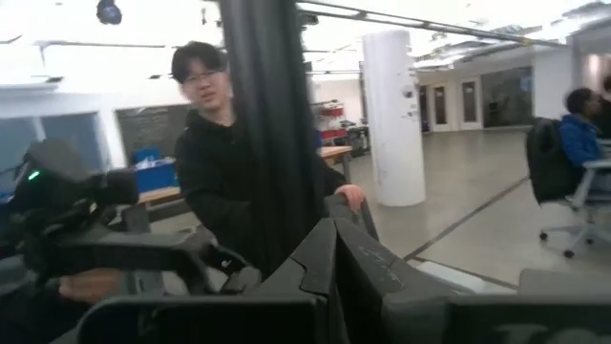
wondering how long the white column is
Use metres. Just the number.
2.08

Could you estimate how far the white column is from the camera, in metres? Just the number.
3.68

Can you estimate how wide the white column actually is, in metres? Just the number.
0.62

